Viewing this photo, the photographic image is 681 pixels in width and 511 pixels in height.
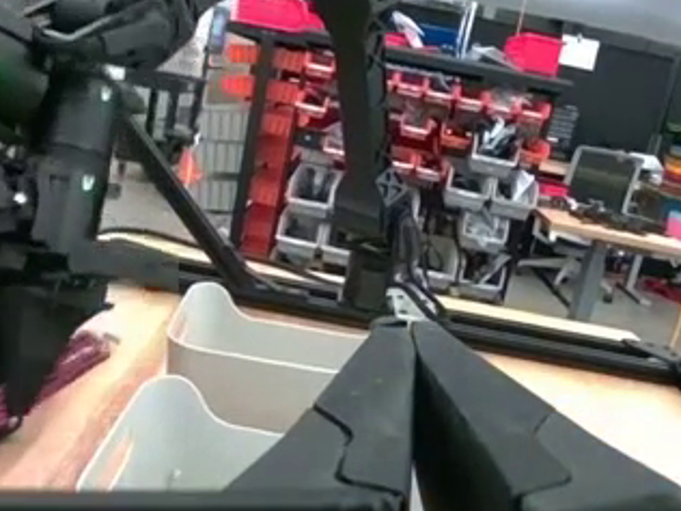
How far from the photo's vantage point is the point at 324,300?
765 millimetres

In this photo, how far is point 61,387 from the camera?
520 millimetres

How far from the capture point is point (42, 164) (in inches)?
15.40

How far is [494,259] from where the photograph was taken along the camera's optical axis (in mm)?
2325

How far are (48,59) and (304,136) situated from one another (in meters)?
2.075

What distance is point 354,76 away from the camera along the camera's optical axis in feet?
2.238

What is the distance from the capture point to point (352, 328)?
756 millimetres

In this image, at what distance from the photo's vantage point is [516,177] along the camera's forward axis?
7.194ft

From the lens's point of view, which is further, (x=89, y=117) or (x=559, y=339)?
(x=559, y=339)

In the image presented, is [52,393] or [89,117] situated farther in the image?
[52,393]

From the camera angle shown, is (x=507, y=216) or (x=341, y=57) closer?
(x=341, y=57)

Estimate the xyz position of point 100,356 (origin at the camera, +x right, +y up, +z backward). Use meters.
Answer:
(-0.197, -0.083, -0.573)

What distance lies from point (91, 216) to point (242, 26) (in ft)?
7.414

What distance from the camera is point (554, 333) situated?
826 millimetres

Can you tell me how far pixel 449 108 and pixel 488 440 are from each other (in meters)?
2.228

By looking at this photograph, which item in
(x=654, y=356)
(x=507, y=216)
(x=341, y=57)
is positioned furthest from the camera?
(x=507, y=216)

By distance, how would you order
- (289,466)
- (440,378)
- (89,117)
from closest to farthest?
(289,466) < (440,378) < (89,117)

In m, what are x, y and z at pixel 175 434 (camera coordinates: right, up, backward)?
(-0.097, -0.105, -0.415)

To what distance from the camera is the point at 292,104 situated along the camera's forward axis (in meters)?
2.436

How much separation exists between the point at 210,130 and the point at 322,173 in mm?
673

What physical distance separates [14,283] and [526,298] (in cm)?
312.3

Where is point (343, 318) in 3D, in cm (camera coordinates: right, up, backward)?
(0.4, -6.7, -75.6)

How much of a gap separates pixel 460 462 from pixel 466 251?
2.255 meters
